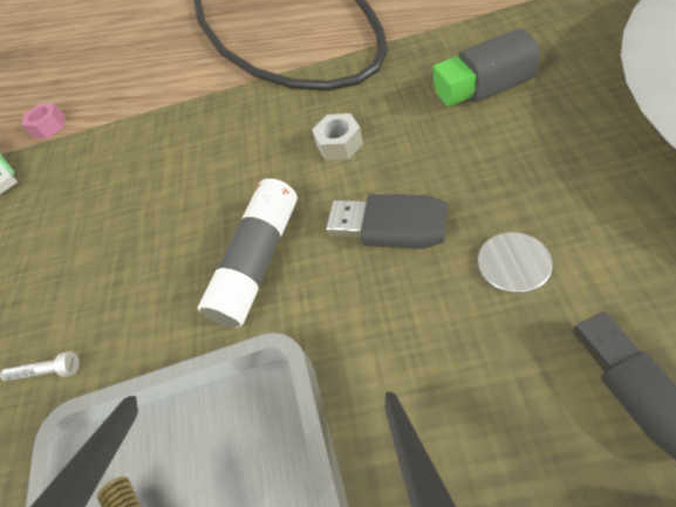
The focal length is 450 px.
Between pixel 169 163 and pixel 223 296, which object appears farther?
pixel 169 163

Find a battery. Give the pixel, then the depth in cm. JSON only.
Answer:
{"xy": [248, 254], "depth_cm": 13.9}

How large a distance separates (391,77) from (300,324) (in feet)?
0.383

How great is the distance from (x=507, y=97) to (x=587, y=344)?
0.334 ft

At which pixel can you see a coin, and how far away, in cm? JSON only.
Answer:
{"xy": [514, 262], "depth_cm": 13.2}

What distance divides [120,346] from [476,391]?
11.1 centimetres

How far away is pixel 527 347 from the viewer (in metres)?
0.121

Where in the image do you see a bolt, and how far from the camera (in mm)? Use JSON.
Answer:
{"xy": [60, 365], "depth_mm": 137}

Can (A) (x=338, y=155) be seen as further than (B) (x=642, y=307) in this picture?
Yes

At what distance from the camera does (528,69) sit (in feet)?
0.549

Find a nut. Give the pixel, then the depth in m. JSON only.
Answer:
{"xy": [335, 130], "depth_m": 0.177}

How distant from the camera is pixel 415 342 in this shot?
12.7 cm

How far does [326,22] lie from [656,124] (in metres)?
0.158

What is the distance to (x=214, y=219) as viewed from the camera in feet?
0.552

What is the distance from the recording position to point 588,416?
10.9cm

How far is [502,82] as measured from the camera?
0.168m

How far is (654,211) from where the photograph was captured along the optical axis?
135 mm

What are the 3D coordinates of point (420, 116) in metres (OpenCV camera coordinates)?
(0.032, -0.053, 0.177)

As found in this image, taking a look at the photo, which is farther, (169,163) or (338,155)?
(169,163)

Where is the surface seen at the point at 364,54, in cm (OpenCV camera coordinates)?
(1.2, -9.1, 20.6)

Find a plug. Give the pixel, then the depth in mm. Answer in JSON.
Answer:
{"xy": [390, 220], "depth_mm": 142}

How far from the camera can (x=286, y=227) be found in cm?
15.9
